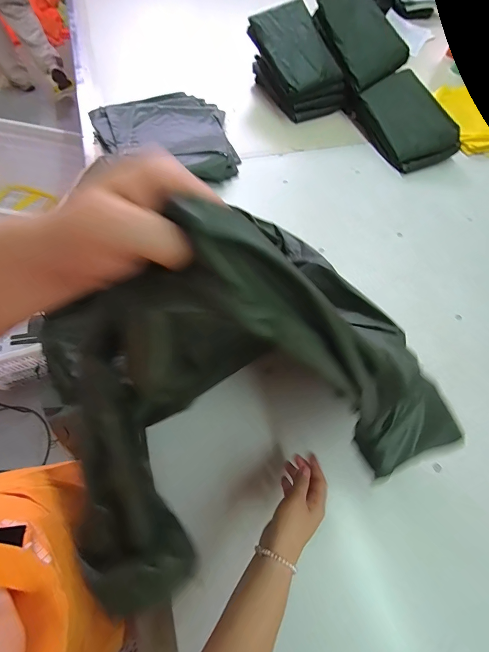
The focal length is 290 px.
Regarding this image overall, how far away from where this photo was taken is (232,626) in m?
0.30

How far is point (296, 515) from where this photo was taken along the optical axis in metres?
0.35

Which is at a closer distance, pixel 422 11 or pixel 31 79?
pixel 422 11

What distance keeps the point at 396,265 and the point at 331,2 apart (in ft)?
2.75

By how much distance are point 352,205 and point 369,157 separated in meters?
0.22

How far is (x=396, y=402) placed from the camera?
328mm

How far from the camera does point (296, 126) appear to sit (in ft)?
2.95

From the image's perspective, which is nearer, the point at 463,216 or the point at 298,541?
the point at 298,541

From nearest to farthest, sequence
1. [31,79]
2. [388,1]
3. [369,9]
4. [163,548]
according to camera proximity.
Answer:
[163,548] → [369,9] → [388,1] → [31,79]

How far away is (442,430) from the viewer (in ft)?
1.15

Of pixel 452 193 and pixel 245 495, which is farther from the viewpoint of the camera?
pixel 452 193

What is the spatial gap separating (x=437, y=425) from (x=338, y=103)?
38.87 inches

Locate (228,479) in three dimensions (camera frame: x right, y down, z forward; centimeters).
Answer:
(-2.7, 25.1, 47.6)

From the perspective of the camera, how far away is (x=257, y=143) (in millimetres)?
846

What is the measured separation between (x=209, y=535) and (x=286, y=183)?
0.80 m

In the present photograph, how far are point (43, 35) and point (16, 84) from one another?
13.65 inches

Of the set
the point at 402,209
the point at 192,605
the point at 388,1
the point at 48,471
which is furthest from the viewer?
the point at 388,1

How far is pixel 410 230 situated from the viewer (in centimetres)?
74.0

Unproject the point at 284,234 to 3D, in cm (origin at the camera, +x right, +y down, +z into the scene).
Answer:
(8.7, -20.2, 63.8)

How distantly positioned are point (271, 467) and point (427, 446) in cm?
22.9

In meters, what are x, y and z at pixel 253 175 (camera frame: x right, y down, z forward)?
(0.025, -0.409, 0.790)

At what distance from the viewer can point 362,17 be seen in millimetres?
842

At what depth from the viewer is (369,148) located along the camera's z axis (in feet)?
2.84
